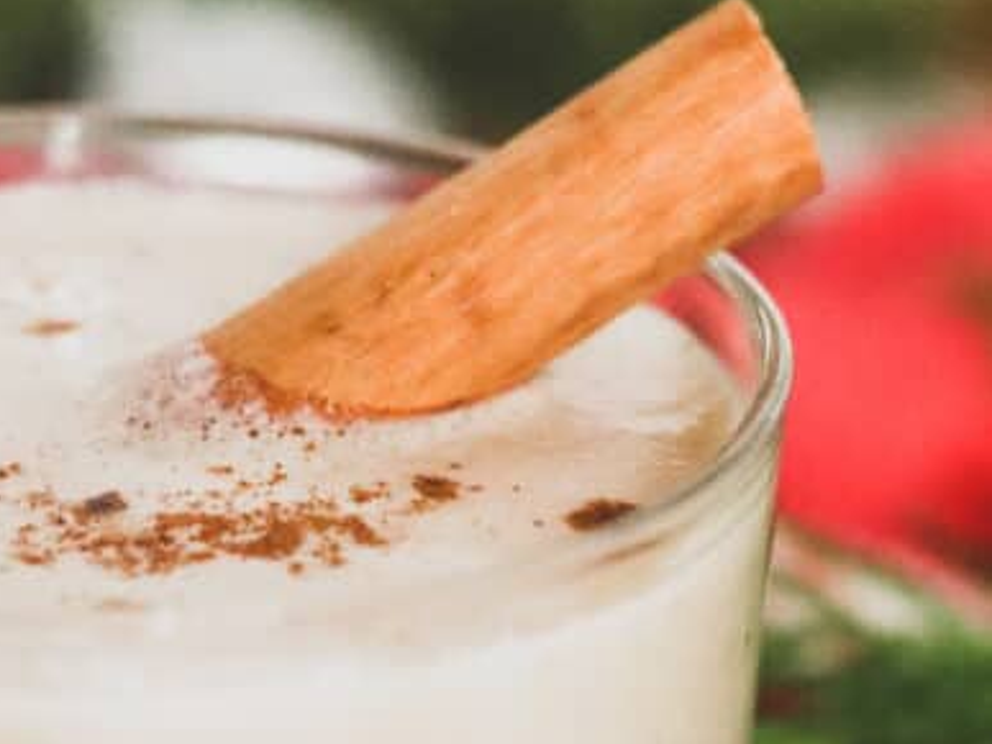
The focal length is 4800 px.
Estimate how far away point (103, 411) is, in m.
0.298
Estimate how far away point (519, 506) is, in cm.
28.5
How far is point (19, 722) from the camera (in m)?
0.265
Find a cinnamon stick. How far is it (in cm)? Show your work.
Location: (542, 234)
Edge pixels: (262, 393), (793, 88)
Apparent size = √((793 − 262)² + (393 − 88)²) = 612 px
Actual size ≈ 3.7 cm
Distance = focal length × actual size / apparent size = 4800 × 3.7 / 612 = 29.0 cm
